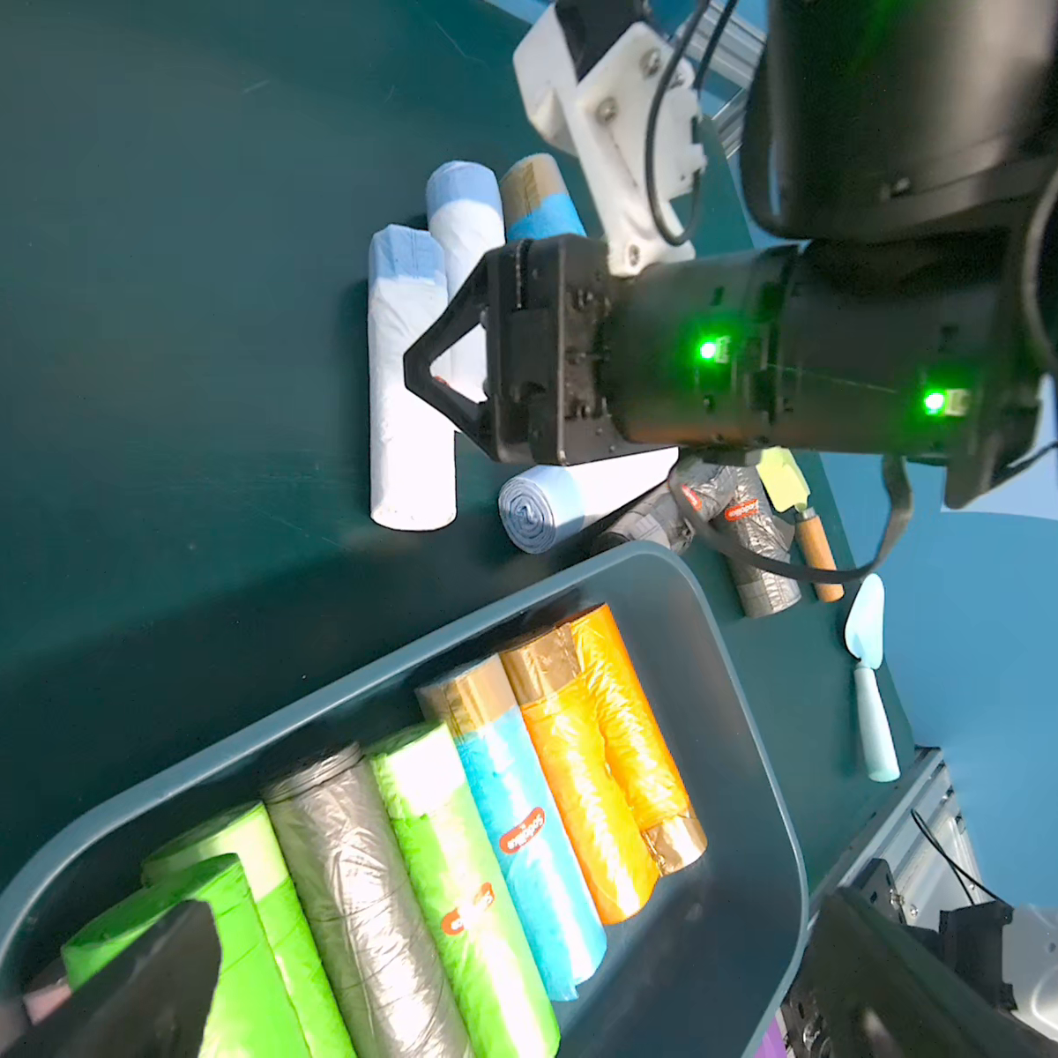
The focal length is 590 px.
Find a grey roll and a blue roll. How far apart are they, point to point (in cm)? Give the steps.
Grey roll: pixel (340, 850), depth ≈ 22.2 cm
Blue roll: pixel (470, 699), depth ≈ 27.3 cm
Gap across the image ≈ 6.1 cm
Depth gap = 27.3 - 22.2 = 5.1 cm
Distance = sqrt(gap across the image^2 + depth gap^2) = sqrt(6.1^2 + 5.1^2) = 8.0 cm
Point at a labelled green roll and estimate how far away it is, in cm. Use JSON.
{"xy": [241, 831], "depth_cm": 21.1}
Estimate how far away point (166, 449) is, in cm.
26.0
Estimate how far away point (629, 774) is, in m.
0.333
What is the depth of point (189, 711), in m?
0.245
